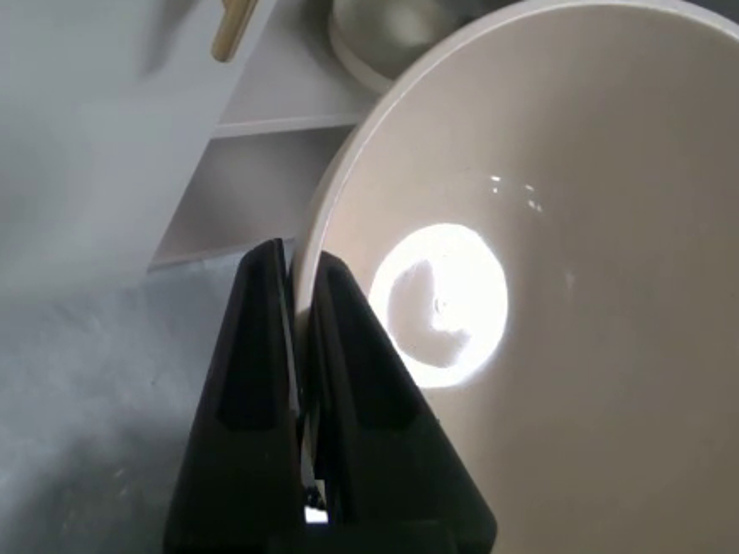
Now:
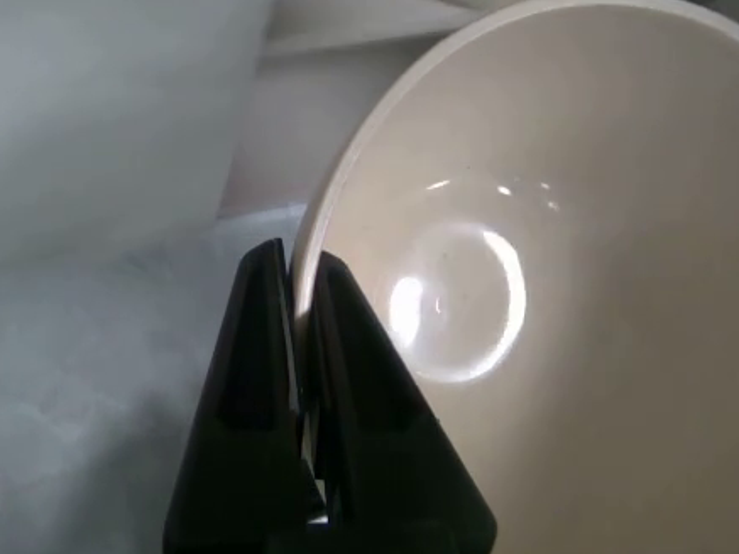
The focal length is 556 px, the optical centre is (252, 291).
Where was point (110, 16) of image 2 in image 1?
[112, 108]
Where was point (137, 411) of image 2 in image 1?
[64, 455]
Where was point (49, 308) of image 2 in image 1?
out of view
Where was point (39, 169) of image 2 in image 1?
[11, 223]
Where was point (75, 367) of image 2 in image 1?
[1, 414]
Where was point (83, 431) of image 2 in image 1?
[9, 478]
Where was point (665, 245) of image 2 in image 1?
hidden
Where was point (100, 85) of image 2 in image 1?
[86, 157]
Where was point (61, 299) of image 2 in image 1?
out of view
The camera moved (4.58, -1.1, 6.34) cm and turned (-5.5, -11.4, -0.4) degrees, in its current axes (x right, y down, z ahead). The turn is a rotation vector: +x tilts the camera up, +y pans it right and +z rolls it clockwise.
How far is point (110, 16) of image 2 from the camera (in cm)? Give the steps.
Match in image 1: (112, 108)
Lens distortion: small
Without the rotation = (112, 108) rotated by (5.5, 11.4, 0.4) degrees = (224, 52)
Disparity in x = 224 - 110 = 114 px
Pixels from centre = 224 - 252 = -28 px
Depth = (focal length * move right - pixels from centre * move ahead) / disparity = (556 * 4.58 - (-28) * 6.34) / 114 = (2546.48 - (-177.52)) / 114 = 2724 / 114 = 23.9 cm
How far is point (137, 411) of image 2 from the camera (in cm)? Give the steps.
Match in image 1: (64, 455)
Lens distortion: small
Without the rotation = (64, 455) rotated by (5.5, 11.4, 0.4) degrees = (183, 392)
Disparity in x = 183 - 137 = 46 px
Pixels from centre = 183 - 252 = -69 px
Depth = (focal length * move right - pixels from centre * move ahead) / disparity = (556 * 4.58 - (-69) * 6.34) / 46 = (2546.48 - (-437.46)) / 46 = 2983.94 / 46 = 64.9 cm
